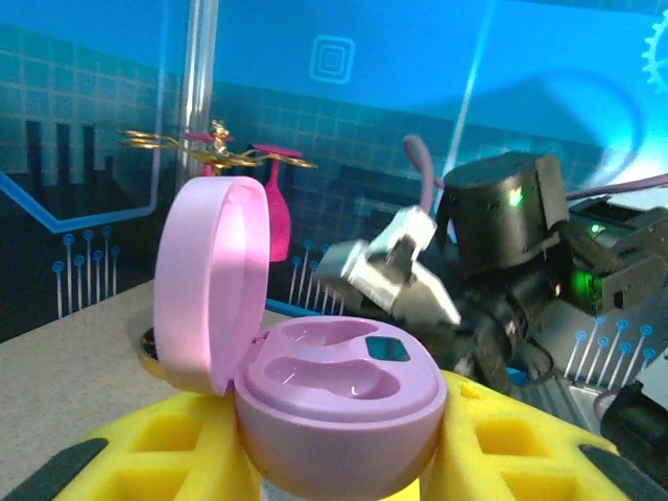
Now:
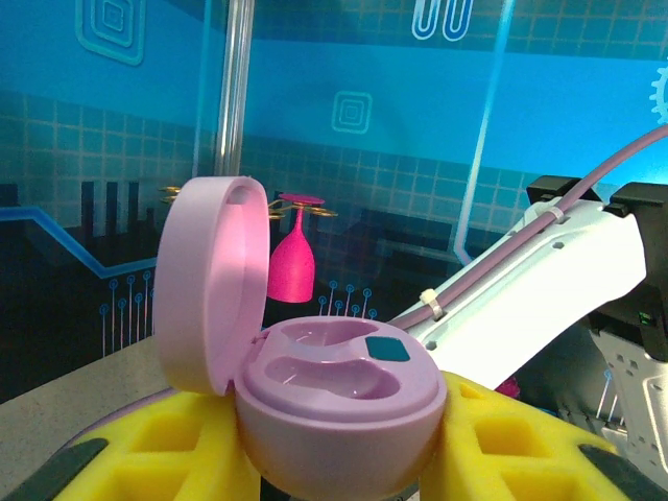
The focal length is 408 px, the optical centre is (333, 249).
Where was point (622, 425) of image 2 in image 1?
[588, 383]
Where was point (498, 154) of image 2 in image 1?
[484, 111]
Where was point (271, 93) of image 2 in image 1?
[244, 34]
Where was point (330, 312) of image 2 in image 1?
[305, 275]
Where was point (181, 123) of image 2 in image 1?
[142, 62]
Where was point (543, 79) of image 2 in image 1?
[535, 31]
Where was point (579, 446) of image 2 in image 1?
on the gripper
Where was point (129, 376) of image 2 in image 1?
[89, 338]
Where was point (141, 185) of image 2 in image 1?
[97, 129]
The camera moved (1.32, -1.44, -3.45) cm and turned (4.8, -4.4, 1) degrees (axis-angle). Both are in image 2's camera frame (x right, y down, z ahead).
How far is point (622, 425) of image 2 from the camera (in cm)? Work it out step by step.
In image 1: (588, 383)
Lens distortion: small
Corrected for the turn = (588, 383) rotated by (-4.8, 4.4, -1) degrees = (646, 425)
Shift in x = 646 - 622 = 24 px
Pixels from centre = 646 - 333 = 313 px
Depth = (focal length * move right - pixels from centre * move ahead) / shift = (408 * 1.32 - 313 * (-3.45)) / 24 = (538.56 - (-1079.85)) / 24 = 1618.41 / 24 = 67.4 cm
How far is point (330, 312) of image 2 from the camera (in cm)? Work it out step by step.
In image 1: (305, 275)
Lens distortion: small
Corrected for the turn = (305, 275) rotated by (-4.8, 4.4, -1) degrees = (337, 310)
Shift in x = 337 - 330 = 7 px, too small to triangulate
Depth ~ 85.7 cm
